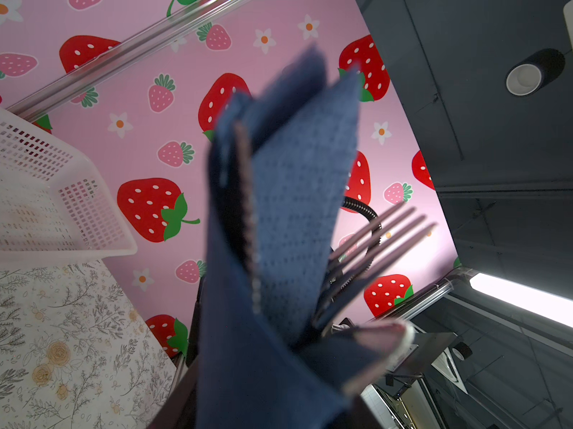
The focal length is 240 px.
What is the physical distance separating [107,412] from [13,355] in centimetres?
17.6

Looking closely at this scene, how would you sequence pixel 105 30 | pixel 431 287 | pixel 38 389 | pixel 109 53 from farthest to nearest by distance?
pixel 431 287
pixel 109 53
pixel 105 30
pixel 38 389

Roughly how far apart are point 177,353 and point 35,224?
482 mm

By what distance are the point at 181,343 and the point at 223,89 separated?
0.699 m

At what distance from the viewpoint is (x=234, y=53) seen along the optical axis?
0.663 meters

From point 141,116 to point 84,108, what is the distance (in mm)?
142

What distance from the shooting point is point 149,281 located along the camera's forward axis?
65.6 cm

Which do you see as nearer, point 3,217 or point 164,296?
point 3,217

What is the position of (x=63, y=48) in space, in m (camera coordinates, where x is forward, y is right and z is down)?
(0.499, -0.488, -0.339)

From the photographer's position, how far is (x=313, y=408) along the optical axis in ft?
0.154

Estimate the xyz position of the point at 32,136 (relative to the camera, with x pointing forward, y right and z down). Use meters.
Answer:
(0.424, -0.485, -0.140)

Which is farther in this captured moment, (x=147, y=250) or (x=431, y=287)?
(x=431, y=287)

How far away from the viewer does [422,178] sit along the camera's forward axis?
2.609ft

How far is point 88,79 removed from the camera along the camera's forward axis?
578 mm

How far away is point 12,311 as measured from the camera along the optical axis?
317mm

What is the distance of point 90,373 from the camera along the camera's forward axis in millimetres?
384

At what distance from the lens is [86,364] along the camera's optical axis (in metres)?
0.383
